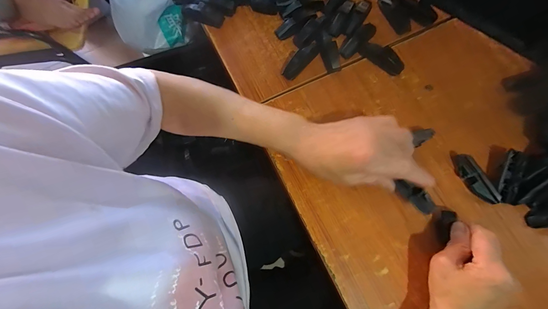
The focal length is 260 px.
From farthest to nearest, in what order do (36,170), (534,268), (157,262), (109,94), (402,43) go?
1. (402,43)
2. (534,268)
3. (109,94)
4. (157,262)
5. (36,170)

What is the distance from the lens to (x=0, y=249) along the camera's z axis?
137 millimetres

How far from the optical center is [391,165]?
271 millimetres

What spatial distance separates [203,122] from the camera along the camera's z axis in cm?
32.2

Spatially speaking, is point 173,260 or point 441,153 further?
point 441,153

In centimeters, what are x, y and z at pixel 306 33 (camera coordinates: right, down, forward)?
(5.1, -18.9, 39.9)

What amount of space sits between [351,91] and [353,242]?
0.22 meters

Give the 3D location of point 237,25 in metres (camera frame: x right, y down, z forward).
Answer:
(-0.060, -0.211, 0.420)

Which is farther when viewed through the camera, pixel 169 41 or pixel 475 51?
pixel 169 41

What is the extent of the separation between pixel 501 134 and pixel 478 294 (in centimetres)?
23.5

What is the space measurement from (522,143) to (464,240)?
0.586ft

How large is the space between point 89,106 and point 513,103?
1.780ft

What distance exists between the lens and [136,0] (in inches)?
25.41

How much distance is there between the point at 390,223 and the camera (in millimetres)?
333

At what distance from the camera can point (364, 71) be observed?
1.307 ft

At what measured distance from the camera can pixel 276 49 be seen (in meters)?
0.41

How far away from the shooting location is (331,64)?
0.38 meters

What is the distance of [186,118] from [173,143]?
15.30 inches

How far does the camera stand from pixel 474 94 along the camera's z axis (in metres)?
0.39

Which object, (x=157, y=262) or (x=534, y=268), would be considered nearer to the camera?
(x=157, y=262)

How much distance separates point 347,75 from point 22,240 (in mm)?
399

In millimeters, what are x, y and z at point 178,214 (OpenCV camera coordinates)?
(-105, 67, 283)

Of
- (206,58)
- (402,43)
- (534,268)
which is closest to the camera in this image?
(534,268)
